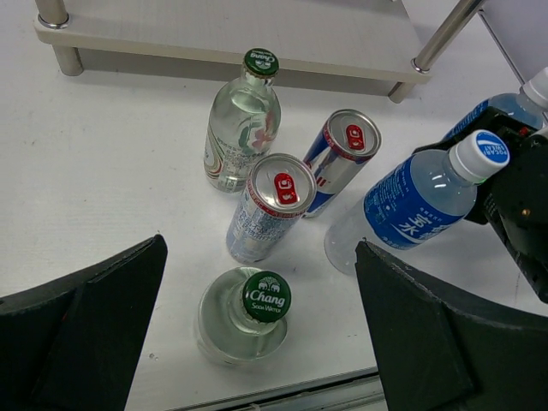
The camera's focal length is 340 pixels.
sensor-to-point (104, 71) distance: 16.3 inches
range delta point (365, 79) minus the cans at (270, 205): 11.6 inches
distance from camera to point (177, 325): 12.2 inches
depth gap point (342, 20) vs point (125, 332): 14.5 inches
